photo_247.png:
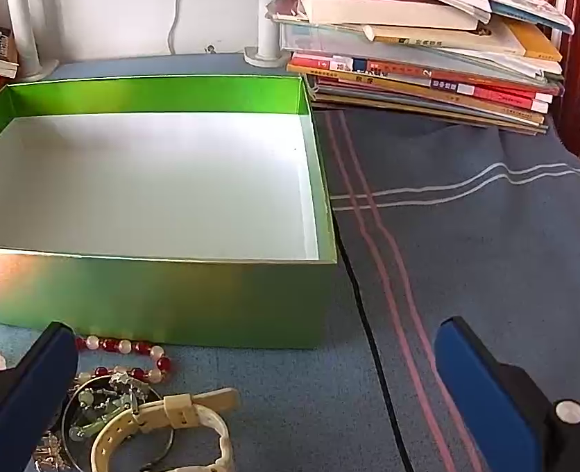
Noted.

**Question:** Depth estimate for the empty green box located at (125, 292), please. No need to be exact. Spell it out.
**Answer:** Twenty centimetres

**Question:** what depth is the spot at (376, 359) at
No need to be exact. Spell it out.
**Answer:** Twenty-four centimetres

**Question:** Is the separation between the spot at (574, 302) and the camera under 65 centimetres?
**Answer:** Yes

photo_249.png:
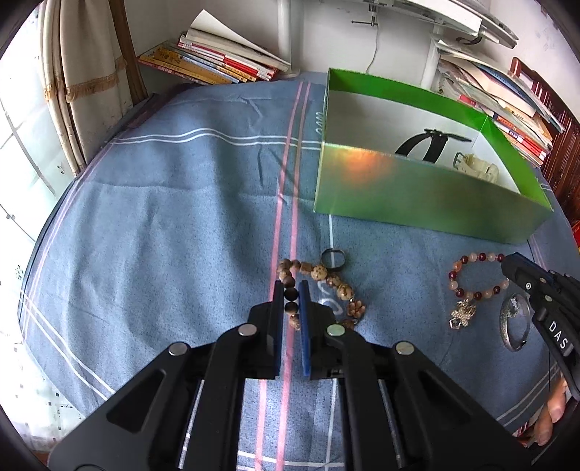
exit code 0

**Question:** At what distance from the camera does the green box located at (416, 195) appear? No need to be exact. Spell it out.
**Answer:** Fifteen centimetres

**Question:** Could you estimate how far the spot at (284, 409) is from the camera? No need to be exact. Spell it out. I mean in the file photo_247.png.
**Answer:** Twenty-one centimetres

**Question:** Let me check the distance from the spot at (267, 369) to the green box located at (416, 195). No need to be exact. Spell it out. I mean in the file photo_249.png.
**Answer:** Sixteen centimetres

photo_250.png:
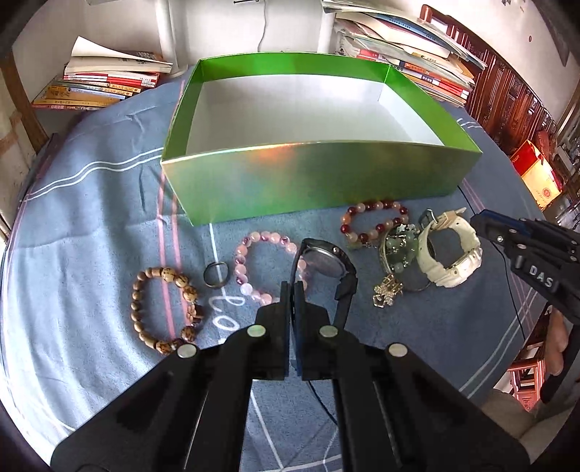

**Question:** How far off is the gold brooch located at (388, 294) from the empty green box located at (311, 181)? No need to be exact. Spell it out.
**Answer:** Ten centimetres

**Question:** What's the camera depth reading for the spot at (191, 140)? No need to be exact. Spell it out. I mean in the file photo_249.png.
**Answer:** Twenty-six centimetres

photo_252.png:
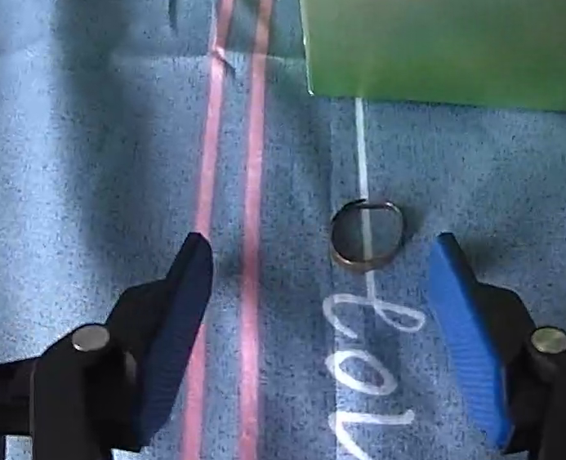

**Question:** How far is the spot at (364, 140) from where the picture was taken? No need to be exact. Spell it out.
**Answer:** Fourteen centimetres

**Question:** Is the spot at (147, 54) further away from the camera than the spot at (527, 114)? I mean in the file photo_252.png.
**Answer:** Yes

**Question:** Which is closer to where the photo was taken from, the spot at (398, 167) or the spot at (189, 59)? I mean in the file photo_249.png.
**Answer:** The spot at (398, 167)

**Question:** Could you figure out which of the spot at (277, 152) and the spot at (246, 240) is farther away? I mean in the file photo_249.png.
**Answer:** The spot at (277, 152)

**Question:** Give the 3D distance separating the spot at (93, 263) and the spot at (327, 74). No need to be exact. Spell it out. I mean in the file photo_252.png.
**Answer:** Nine centimetres

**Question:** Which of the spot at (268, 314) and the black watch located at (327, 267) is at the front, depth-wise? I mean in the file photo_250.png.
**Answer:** The spot at (268, 314)

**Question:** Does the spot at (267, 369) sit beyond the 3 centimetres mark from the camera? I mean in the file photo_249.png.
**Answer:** Yes

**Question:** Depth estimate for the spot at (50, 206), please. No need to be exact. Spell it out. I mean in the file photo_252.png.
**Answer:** Fifteen centimetres

